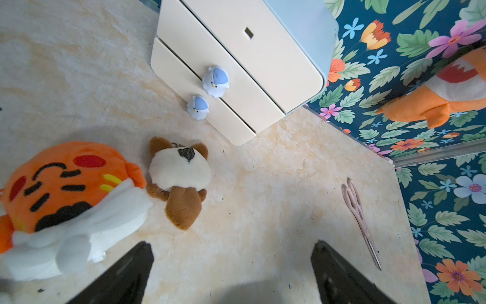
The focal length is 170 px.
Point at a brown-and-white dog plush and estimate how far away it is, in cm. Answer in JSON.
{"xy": [179, 170], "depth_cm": 19.3}
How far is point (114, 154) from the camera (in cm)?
15.9
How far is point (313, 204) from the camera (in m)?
0.359
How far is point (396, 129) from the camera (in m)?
0.553
